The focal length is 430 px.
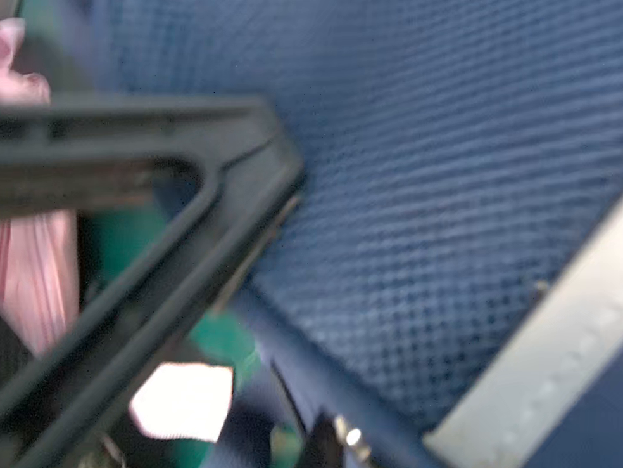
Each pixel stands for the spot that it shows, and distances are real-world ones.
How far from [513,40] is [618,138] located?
0.02 metres

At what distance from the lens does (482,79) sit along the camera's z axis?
0.192 ft

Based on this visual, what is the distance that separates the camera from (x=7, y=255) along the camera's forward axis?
0.26 metres

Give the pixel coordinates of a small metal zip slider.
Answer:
[352, 440]

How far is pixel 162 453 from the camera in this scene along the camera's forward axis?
0.711 feet

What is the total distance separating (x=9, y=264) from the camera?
0.26m

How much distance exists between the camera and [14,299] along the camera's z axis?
25.0 cm

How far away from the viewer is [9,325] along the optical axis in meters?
0.23

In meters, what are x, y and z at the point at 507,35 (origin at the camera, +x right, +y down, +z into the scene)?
(0.029, -0.027, 0.057)

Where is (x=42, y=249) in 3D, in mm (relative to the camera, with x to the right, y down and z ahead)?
(-142, 6, 257)

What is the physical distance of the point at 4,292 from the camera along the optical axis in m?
0.25

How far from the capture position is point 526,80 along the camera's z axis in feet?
0.18
